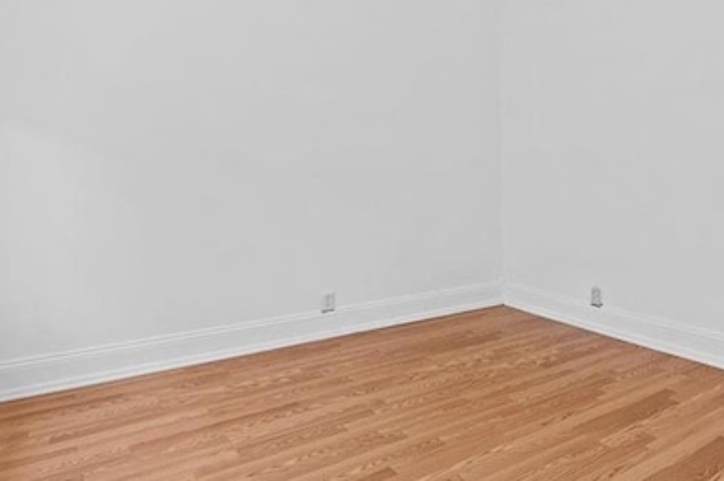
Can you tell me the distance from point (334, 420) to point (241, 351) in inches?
44.6

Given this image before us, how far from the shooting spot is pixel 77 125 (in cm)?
306

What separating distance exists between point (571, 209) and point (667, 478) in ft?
7.09

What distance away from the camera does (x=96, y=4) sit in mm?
3026

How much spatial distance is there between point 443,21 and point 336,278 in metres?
2.08

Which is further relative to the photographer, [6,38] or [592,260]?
[592,260]

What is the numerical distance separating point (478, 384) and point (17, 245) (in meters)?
2.39

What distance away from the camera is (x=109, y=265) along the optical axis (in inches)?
126

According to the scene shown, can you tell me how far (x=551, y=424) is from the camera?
2385 mm

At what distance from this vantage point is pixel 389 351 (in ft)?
11.3

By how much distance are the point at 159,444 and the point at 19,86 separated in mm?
1873

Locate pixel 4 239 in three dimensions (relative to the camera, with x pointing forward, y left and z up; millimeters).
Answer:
(2988, 1706, 28)

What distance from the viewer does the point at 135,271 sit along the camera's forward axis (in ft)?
10.7

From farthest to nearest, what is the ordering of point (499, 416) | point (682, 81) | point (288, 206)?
point (288, 206)
point (682, 81)
point (499, 416)

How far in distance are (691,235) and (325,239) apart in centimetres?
227

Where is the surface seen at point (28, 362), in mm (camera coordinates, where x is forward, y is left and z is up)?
(3074, 1603, -576)

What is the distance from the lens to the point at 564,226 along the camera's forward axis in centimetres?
384

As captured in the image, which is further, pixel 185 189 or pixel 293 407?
pixel 185 189

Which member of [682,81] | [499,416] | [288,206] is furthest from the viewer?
[288,206]

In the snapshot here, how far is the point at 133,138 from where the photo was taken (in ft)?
10.4

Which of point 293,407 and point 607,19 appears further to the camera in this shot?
point 607,19

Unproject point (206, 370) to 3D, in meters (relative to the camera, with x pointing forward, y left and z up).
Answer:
(3.31, 0.83, -0.70)

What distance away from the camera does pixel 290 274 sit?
3645 millimetres
